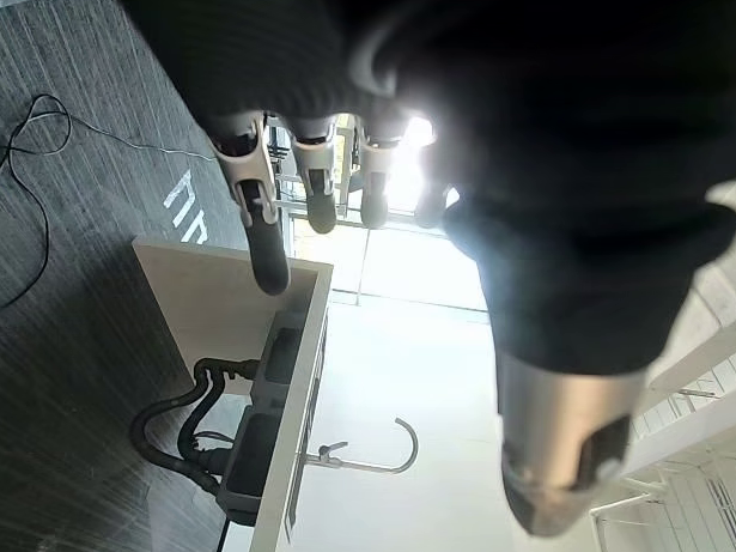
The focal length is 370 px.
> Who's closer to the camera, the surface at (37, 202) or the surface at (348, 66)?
surface at (348, 66)
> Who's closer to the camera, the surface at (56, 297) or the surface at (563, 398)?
surface at (563, 398)
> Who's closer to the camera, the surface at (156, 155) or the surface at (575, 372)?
surface at (575, 372)
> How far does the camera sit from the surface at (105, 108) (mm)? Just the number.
1134
